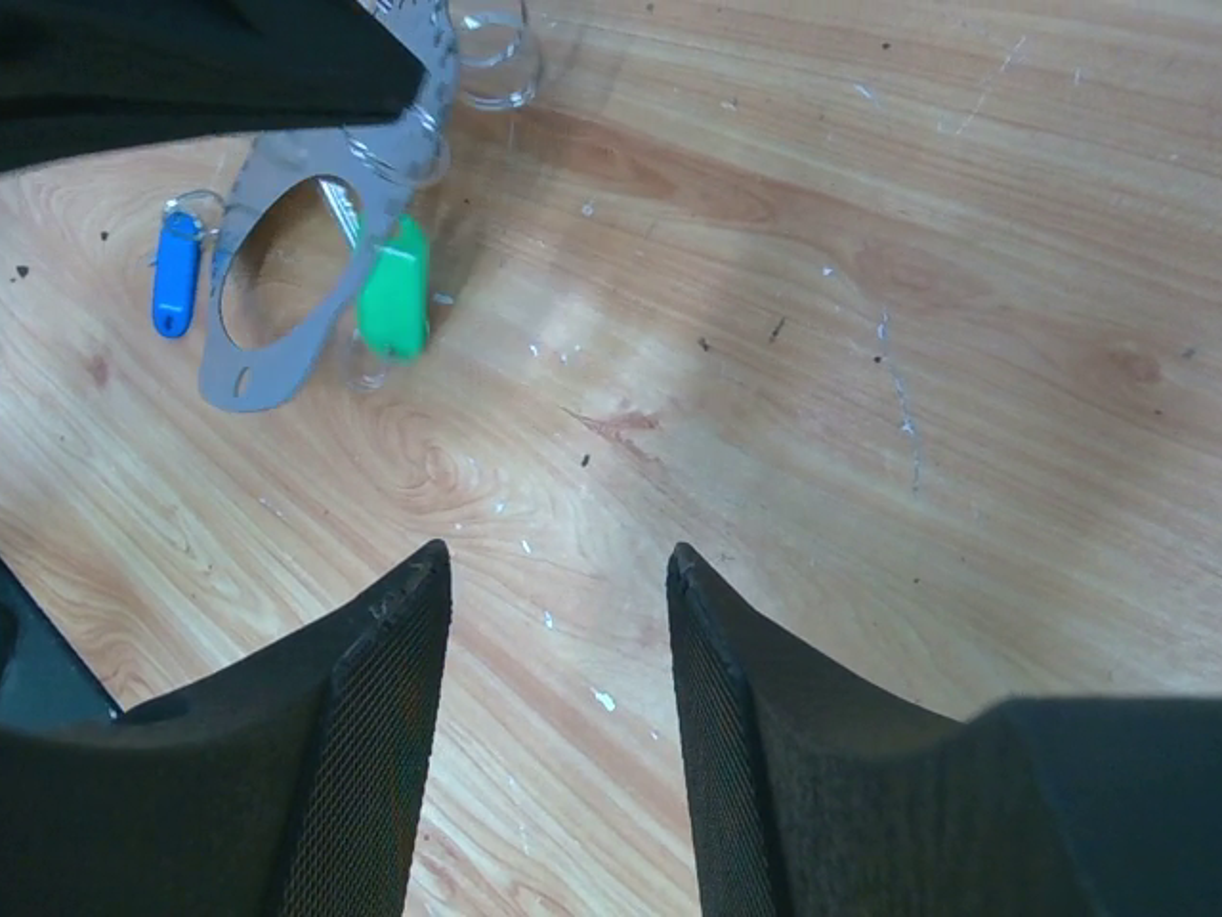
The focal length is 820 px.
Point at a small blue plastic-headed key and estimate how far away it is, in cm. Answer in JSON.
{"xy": [184, 230], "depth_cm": 29.5}
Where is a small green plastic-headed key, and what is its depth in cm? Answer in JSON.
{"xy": [392, 304], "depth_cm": 23.4}
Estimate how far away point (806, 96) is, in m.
0.191
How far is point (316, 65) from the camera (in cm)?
14.9
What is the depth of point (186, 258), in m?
0.296
